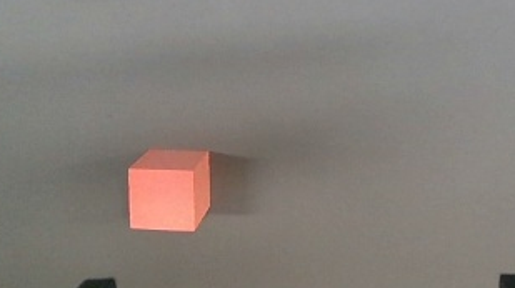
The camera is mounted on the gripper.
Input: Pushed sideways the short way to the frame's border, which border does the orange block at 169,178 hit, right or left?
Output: left
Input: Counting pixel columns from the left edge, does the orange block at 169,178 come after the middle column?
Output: no
